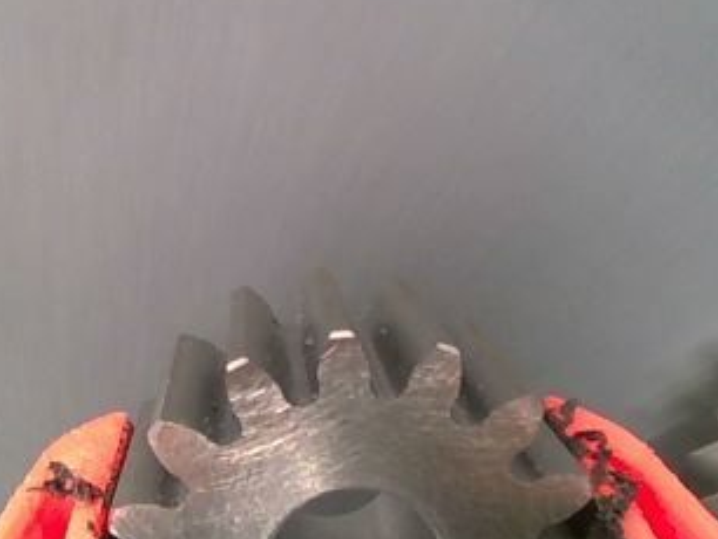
How far apart are point x=186, y=422 and point x=99, y=90 in real space, point to point, in millimetres?
Answer:
roughly 116 mm
From this vantage point, how far off is point x=99, y=90, in millimetres?
Answer:
Maybe 174 mm.
What's the camera depth reading for point x=604, y=258, in millimetres?
Answer:
Approximately 194 mm.
Estimate depth: point x=651, y=195. Measure in millimetres.
Answer:
193 mm.
Straight-line distance, point x=106, y=329 to point x=146, y=174, in millimetres?
Answer:
It comes to 33 mm.
How far is point x=106, y=329 from me, looking through this camera, in millimetres?
Answer:
It's about 182 mm away.
